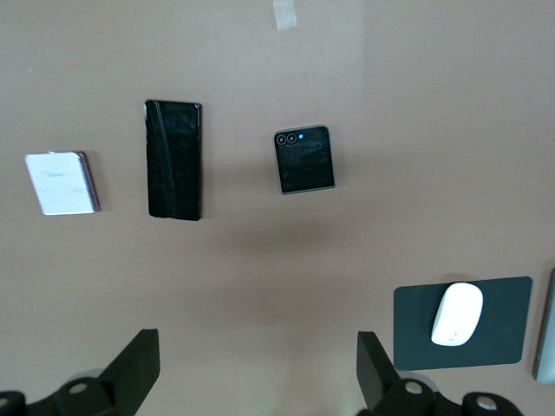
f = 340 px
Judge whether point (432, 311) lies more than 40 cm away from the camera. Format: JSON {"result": true}
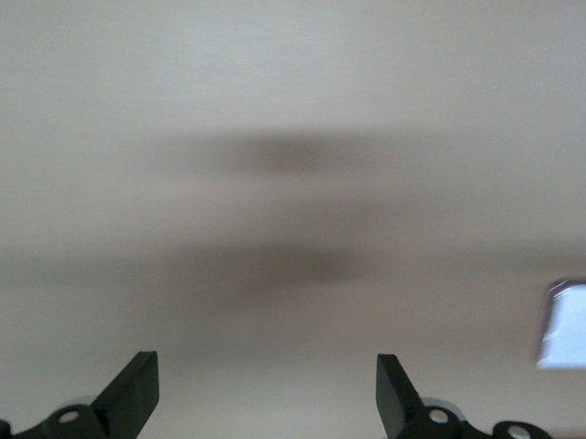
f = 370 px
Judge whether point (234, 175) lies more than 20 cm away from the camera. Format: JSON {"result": true}
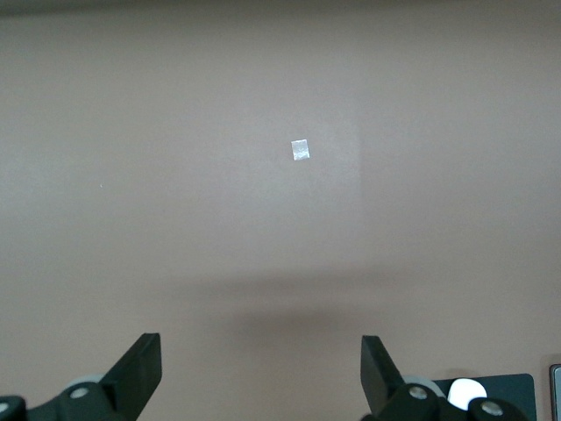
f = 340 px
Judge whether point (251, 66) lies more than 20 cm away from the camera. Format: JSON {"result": true}
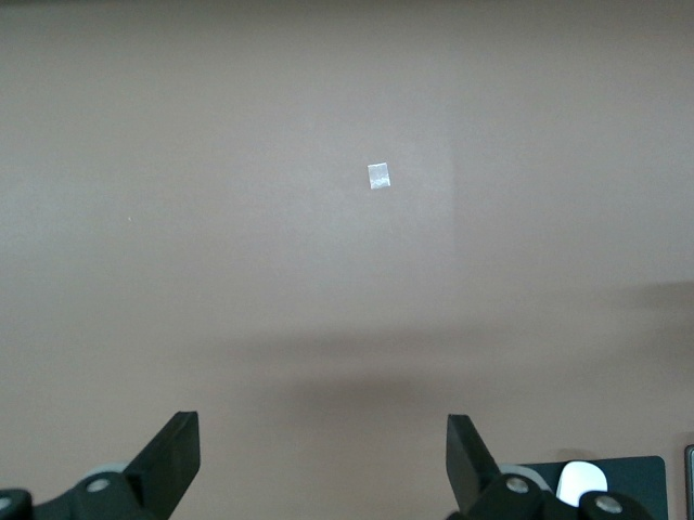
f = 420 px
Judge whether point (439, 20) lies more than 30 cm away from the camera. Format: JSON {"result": true}
